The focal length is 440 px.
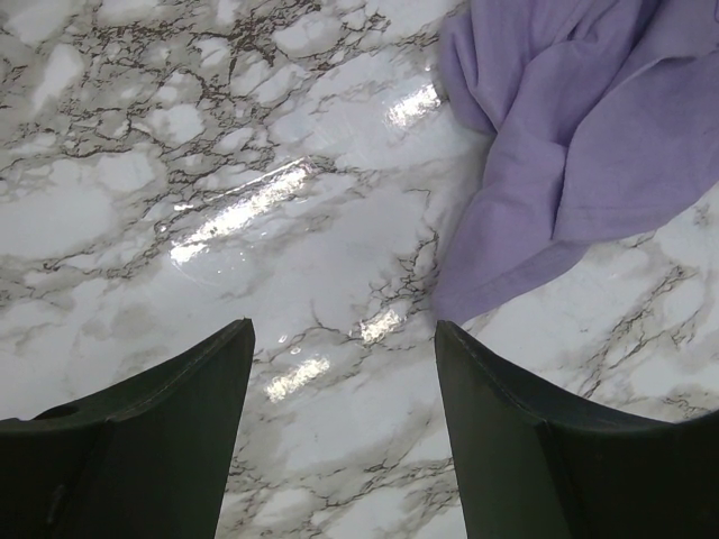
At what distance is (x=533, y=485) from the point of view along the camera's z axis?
67 millimetres

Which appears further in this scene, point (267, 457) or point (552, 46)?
point (267, 457)

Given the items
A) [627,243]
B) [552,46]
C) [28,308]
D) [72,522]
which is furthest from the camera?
[627,243]

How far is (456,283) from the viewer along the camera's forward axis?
264 mm

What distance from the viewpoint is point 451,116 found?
0.898 feet

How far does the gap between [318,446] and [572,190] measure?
0.746 ft

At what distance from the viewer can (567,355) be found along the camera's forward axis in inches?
12.05

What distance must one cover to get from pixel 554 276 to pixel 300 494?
0.745 ft

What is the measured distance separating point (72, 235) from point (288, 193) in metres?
0.132

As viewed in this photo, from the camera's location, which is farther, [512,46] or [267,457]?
[267,457]

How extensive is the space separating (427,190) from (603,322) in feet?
0.513

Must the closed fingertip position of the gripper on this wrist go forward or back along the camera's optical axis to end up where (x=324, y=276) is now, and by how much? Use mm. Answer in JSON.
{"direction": "forward", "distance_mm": 132}

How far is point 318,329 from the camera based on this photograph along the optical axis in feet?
0.940

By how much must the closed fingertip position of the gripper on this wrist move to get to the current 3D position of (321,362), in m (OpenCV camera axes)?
(-0.020, 0.039, 0.141)

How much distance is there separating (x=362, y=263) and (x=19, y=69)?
22.6 cm

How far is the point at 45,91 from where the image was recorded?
0.250 metres

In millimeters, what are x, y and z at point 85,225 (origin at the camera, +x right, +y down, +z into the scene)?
(-167, -30, 263)

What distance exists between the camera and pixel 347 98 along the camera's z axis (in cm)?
26.6

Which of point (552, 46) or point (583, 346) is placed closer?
point (552, 46)

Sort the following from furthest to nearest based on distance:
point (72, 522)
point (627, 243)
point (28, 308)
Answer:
1. point (627, 243)
2. point (28, 308)
3. point (72, 522)

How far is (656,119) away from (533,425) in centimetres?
27.3

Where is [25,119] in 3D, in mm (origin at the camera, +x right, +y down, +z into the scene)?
(-195, -90, 251)

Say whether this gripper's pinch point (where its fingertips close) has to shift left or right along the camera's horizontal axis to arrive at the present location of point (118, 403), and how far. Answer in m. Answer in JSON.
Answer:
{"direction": "left", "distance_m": 0.038}

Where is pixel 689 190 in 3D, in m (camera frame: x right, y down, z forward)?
(0.197, -0.051, 0.262)

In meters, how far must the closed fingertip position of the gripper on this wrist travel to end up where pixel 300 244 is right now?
0.137

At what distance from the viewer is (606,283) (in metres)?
0.301

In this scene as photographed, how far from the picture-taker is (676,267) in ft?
0.997
